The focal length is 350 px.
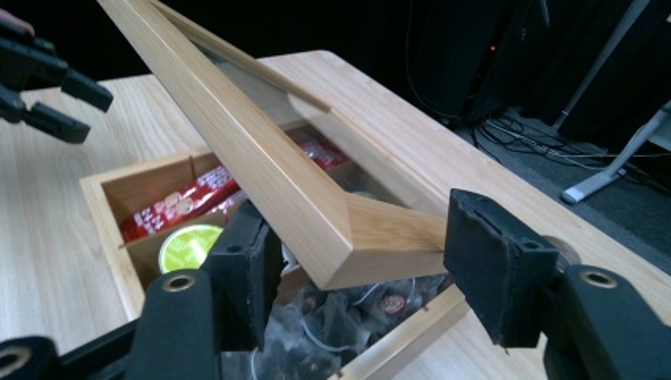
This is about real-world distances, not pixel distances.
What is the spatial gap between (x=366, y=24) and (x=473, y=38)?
18.14 inches

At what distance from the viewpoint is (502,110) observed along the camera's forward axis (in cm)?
204.6

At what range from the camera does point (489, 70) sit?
1.552 meters

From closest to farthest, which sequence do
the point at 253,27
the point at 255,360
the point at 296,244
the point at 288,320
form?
the point at 296,244 < the point at 255,360 < the point at 288,320 < the point at 253,27

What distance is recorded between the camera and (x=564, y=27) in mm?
1689

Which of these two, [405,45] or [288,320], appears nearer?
[288,320]

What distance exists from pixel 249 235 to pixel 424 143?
0.450 metres

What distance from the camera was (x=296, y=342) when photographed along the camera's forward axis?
0.204 m

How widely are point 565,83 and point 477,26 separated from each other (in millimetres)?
776

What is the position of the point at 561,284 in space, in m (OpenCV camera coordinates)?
(0.043, 0.018, 0.065)

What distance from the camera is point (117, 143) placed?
401mm

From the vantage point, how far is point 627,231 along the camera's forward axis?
4.642ft

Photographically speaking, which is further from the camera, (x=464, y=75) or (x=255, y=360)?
(x=464, y=75)

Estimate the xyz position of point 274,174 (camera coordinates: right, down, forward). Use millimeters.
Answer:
(-14, -4, 83)

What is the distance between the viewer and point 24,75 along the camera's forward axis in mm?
298

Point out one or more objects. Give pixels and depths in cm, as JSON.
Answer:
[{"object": "tea box", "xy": [111, 197], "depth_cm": 26.5}]

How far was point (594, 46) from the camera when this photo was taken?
1.677 meters

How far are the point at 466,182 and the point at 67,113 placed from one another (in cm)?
51.3
